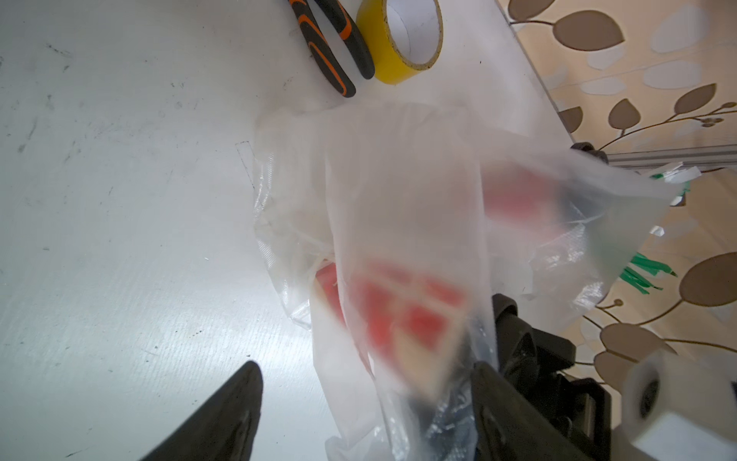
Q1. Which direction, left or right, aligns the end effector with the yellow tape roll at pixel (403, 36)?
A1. Looks like right.

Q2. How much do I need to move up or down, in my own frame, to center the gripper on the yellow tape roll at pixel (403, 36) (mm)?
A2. 145 millimetres up relative to the gripper axis.

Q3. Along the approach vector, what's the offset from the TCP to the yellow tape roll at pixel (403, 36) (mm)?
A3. 326 millimetres more.

